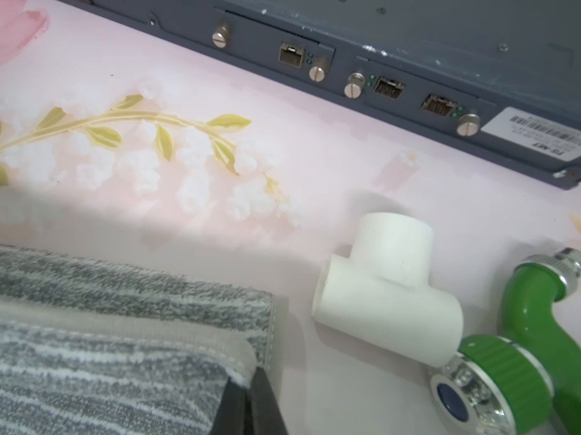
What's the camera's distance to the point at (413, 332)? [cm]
13.5 cm
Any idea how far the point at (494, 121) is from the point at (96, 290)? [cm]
24.7 cm
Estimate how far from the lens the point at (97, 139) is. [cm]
17.9 cm
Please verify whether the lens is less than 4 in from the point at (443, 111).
no
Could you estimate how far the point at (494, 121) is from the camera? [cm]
18.5 cm
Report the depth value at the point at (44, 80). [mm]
188 mm
